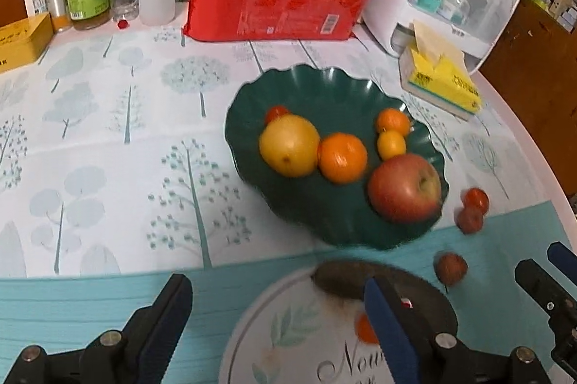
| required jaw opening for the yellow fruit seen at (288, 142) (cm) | 4.9 |
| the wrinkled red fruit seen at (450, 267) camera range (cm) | 23.3 |
